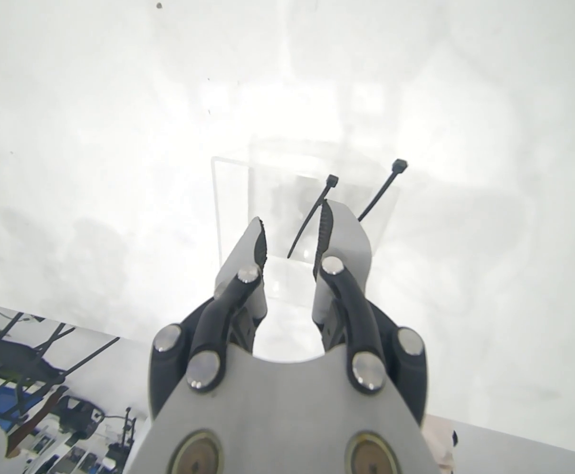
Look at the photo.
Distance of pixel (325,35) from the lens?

About 0.098m.

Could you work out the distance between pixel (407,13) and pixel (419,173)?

0.077m

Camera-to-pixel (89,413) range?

It's about 3.504m away.

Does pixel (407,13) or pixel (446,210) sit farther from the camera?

Pixel (446,210) is the farther one.

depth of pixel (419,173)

It's about 0.124m away.

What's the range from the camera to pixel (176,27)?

Looks like 0.110m.

